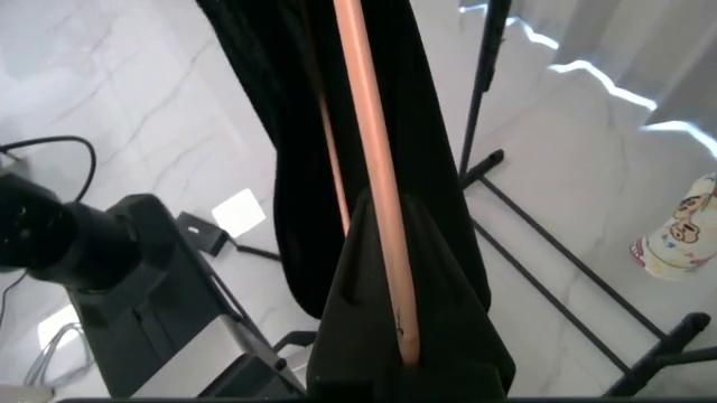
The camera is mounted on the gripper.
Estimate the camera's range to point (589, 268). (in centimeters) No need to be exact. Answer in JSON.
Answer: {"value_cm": 110}
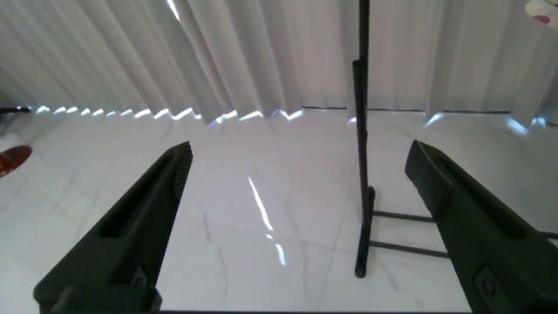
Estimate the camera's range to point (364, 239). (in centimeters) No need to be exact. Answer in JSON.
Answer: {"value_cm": 111}
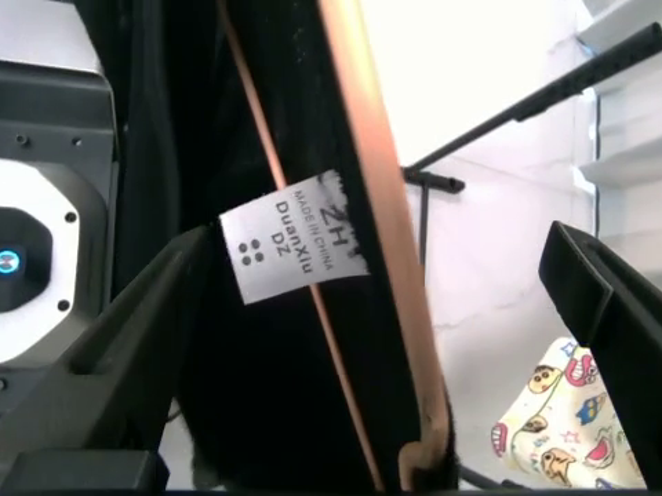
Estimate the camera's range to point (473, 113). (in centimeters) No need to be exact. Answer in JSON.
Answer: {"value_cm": 144}
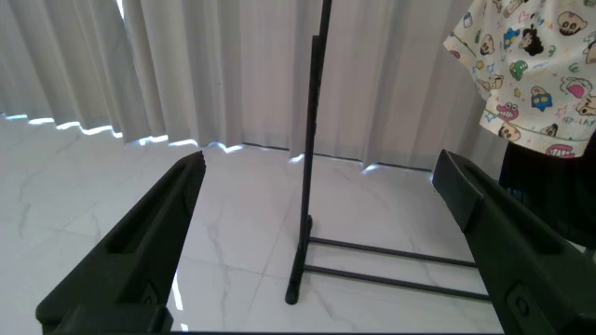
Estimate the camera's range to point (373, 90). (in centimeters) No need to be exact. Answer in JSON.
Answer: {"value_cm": 152}
